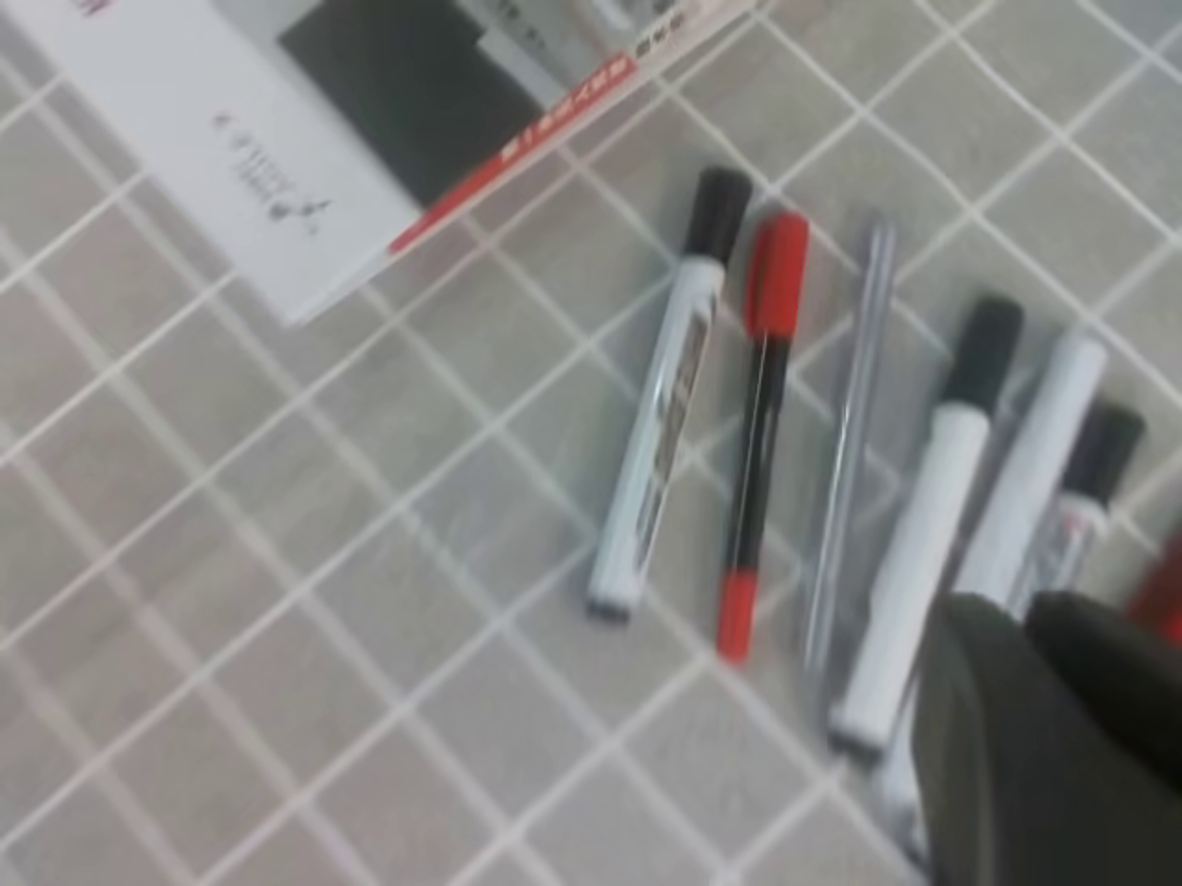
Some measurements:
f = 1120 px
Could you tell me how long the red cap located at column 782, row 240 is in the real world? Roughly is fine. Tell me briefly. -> 4 centimeters or so.
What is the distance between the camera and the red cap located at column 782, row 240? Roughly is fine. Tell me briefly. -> Looks like 32 centimeters.
